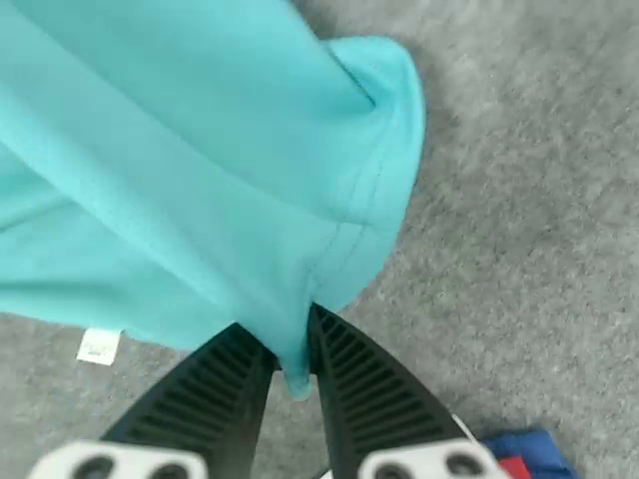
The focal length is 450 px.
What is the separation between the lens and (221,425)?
0.086m

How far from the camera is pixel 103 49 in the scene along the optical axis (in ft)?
0.532

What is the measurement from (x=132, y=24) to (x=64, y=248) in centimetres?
9.0

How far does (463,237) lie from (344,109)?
92 millimetres

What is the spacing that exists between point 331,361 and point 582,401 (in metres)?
0.234

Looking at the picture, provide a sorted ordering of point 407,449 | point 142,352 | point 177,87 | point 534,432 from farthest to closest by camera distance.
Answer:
1. point 534,432
2. point 142,352
3. point 177,87
4. point 407,449

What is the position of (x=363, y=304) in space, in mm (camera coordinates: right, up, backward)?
(24, -34, -225)

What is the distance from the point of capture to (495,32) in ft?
0.656

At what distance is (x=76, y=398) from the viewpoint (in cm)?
21.1

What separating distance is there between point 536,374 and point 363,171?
165 mm

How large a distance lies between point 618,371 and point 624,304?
44 mm

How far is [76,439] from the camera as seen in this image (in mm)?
217

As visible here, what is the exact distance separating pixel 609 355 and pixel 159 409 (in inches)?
10.62

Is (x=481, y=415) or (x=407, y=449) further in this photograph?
(x=481, y=415)

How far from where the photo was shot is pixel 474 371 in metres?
0.247

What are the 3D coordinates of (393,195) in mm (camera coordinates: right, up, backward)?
(31, 17, -183)

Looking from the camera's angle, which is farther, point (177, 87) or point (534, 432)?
point (534, 432)

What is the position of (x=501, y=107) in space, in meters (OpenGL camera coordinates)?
(0.086, 0.060, -0.210)

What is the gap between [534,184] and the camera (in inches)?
8.83

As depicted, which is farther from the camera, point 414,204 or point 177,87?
point 414,204

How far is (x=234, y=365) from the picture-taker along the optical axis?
10.4 cm

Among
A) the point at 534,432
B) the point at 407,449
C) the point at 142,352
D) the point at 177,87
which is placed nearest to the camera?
the point at 407,449

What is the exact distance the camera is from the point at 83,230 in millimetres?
180
